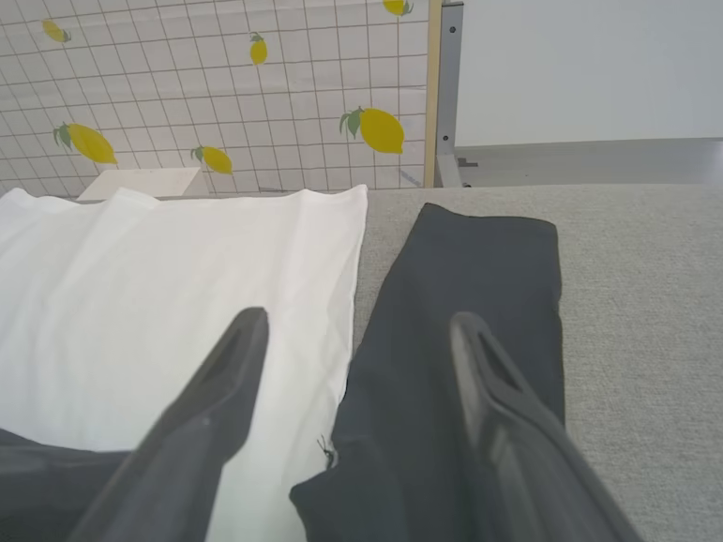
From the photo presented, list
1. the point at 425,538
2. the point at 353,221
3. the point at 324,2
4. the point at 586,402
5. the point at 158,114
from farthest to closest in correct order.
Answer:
the point at 158,114 → the point at 324,2 → the point at 353,221 → the point at 586,402 → the point at 425,538

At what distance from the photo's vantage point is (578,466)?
0.07m

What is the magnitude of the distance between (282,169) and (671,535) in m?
0.80

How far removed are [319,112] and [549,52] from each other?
450 millimetres

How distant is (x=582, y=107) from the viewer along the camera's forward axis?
940 mm

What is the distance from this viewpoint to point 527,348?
0.837 ft

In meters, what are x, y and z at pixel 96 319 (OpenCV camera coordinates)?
(-0.167, 0.031, 0.283)

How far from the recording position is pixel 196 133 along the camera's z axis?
0.84 meters

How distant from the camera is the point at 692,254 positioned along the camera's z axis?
32.0 cm

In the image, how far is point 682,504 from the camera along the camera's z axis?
19.6cm

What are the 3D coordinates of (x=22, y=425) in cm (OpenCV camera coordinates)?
(-17.5, 8.0, 22.6)

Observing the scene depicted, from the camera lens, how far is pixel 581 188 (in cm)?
39.4

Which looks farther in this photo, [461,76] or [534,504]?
[461,76]

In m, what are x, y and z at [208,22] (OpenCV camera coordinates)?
(-0.240, -0.391, 0.717)

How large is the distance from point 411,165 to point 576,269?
57.9cm

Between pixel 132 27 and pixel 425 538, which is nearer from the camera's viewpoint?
pixel 425 538

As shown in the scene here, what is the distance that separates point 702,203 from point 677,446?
23.8 centimetres

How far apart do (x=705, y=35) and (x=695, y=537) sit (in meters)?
0.98

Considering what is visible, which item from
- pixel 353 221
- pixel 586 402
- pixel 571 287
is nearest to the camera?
pixel 586 402

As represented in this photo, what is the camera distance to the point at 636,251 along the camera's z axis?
12.70 inches

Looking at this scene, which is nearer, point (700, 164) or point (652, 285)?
point (652, 285)

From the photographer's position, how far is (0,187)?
0.94 m

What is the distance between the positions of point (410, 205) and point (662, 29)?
2.566 feet
